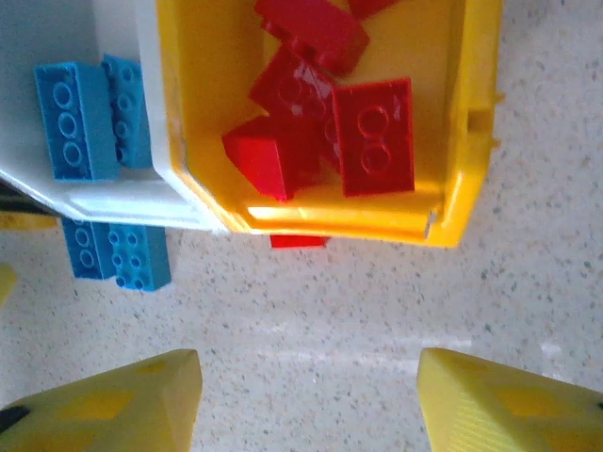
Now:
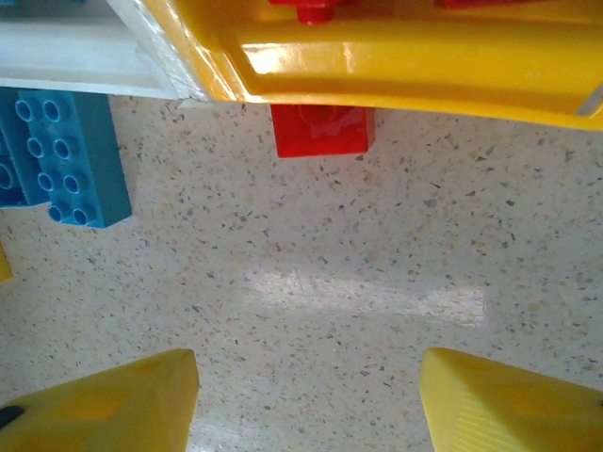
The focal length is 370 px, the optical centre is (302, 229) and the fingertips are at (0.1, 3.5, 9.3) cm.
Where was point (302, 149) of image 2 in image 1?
[287, 243]
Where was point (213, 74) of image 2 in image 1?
[232, 222]
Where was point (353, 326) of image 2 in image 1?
[327, 361]
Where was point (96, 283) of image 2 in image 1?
[138, 333]
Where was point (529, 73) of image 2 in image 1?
[391, 221]
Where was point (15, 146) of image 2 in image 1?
[99, 241]
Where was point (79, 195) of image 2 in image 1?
[139, 269]
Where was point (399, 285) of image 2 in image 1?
[355, 330]
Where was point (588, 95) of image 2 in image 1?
[422, 226]
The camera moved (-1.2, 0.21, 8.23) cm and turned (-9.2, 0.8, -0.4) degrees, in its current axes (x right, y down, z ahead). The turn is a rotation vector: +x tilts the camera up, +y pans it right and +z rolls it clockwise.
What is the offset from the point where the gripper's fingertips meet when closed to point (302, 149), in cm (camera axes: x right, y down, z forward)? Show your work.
Same point in image 1: (287, 243)
Lens distortion: small
Without the rotation = (287, 243) rotated by (9.2, -0.8, 0.4) degrees = (282, 183)
Shift in y = 183 - 149 = 34 px
Pixels from centre = 183 - 229 = -46 px
Depth = (focal length * move down - pixels from centre * move ahead) / shift = (370 * 0.21 - (-46) * 8.23) / 34 = (77.7 - (-378.58)) / 34 = 456.28 / 34 = 13.4 cm
Right of the camera = (x - centre x) * depth / focal length = (302 - 302) * 13.4 / 370 = 0.0 cm
Down from the camera = (y - centre y) * depth / focal length = (149 - 229) * 13.4 / 370 = -2.9 cm
Offset = (right, down, depth) - fingertips = (0.0, -2.9, 13.4) - (0.1, 3.5, 9.3) = (-0.1, -6.4, 4.1) cm
If I closed now, would that point be between the fingertips? no
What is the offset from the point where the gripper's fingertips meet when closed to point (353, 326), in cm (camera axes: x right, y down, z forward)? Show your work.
Same point in image 1: (327, 361)
Lens distortion: small
Without the rotation = (327, 361) rotated by (9.2, -0.8, 0.4) degrees = (320, 297)
Shift in x = 320 - 353 = -33 px
Pixels from centre = 320 - 302 = 18 px
Depth = (focal length * move right - pixels from centre * move ahead) / shift = (370 * (-1.2) - 18 * 8.23) / (-33) = (-444 - 148.14) / (-33) = -592.14 / (-33) = 17.9 cm
Right of the camera = (x - centre x) * depth / focal length = (353 - 302) * 17.9 / 370 = 2.5 cm
Down from the camera = (y - centre y) * depth / focal length = (326 - 229) * 17.9 / 370 = 4.7 cm
Offset = (right, down, depth) - fingertips = (2.5, 4.7, 17.9) - (0.1, 3.5, 9.3) = (2.4, 1.2, 8.6) cm
If I closed now, would that point be between the fingertips? no
